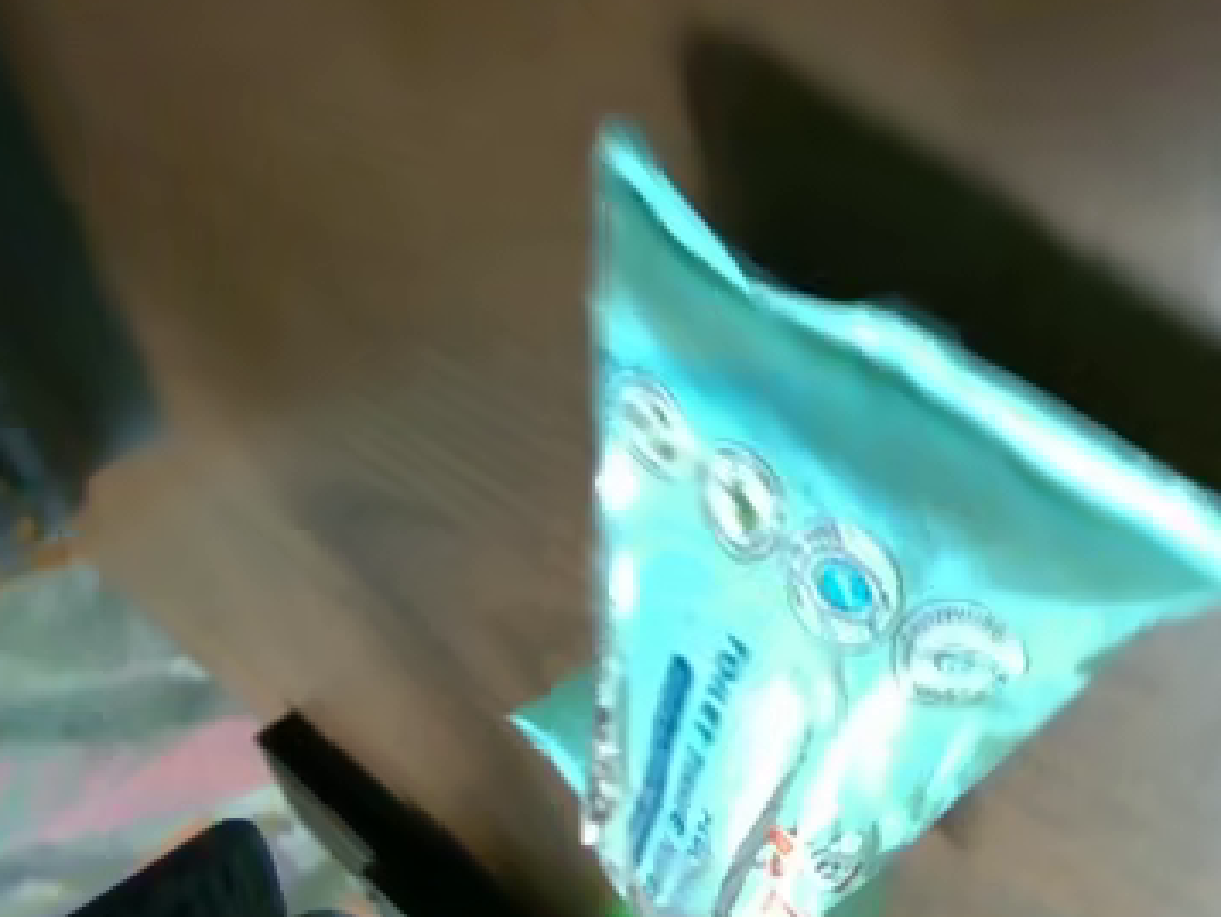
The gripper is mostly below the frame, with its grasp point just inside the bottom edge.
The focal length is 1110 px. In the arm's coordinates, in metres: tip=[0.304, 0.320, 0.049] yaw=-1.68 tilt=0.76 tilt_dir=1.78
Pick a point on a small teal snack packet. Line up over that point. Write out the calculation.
Small teal snack packet: pixel (894, 542)
Going straight down, the gripper lands at: (975, 679)
Gap right in the picture ≈ -0.012 m
Gap up in the picture ≈ 0.012 m
Picture right, in the arm's axes = (cos(yaw), sin(yaw)) = (cos(-1.68), sin(-1.68)) = (-0.109, -0.994)
Picture up, in the arm's axes = (-sin(yaw), cos(yaw)) = (0.994, -0.109)
Move = gap right × picture right + gap up × picture up = -0.012 × (-0.109, -0.994) + 0.012 × (0.994, -0.109) = (0.013, 0.011) m
Target = tip + move = (0.304, 0.320) + (0.013, 0.011) = (0.317, 0.331) m
Length of the move = √(0.013² + 0.011²) = 0.017 m
Lined up before the move (within 0.02 m)? 0.017 < 0.02, so yes
